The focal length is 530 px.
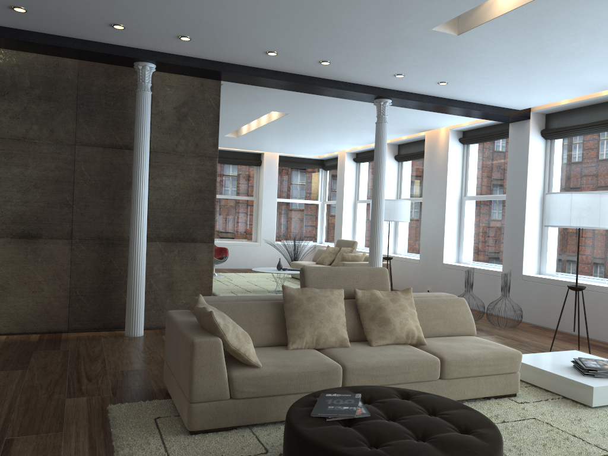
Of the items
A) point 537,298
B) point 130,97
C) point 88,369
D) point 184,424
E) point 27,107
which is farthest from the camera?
point 537,298

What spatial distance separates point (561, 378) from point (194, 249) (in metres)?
3.95

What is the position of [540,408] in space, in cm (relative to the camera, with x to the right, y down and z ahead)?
(172, 131, 382)

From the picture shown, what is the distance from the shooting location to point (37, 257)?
216 inches

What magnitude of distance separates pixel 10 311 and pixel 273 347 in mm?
3212

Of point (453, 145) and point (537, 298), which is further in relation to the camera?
point (453, 145)

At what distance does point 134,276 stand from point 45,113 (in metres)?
1.92

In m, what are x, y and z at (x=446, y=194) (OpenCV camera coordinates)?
(2.48, -0.58, 9.16)

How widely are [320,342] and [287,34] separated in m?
2.79

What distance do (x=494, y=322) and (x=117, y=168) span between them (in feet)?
17.1

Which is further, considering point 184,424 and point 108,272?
point 108,272

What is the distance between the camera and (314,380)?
3.36m

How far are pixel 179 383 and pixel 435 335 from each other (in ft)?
7.03

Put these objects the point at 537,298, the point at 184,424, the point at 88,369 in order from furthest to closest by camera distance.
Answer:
the point at 537,298 > the point at 88,369 > the point at 184,424

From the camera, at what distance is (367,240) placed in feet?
40.3

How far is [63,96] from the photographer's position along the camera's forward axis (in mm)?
5525

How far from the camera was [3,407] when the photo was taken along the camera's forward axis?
3.45 metres

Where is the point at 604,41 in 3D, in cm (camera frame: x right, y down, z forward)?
(264, -164, 463)

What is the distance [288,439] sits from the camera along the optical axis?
8.05 feet

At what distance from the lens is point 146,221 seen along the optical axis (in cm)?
564

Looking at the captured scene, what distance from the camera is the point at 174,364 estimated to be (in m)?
3.55

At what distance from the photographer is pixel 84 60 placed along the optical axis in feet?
18.4

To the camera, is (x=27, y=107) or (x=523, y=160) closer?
(x=27, y=107)
